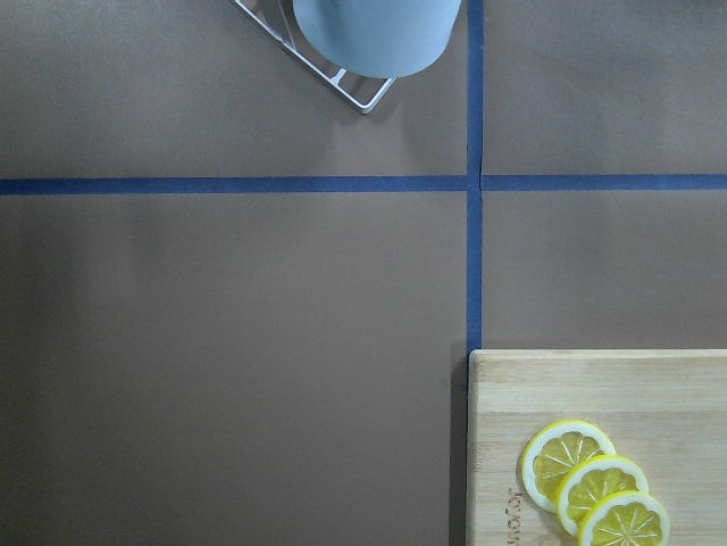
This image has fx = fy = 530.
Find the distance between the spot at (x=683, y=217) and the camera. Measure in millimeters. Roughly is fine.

336 mm

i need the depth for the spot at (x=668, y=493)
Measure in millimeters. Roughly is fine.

330 mm

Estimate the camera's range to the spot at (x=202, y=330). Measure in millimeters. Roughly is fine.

337 mm

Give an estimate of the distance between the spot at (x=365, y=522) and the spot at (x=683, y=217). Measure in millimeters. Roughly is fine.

283 mm

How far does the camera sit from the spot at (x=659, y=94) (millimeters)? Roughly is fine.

333 mm

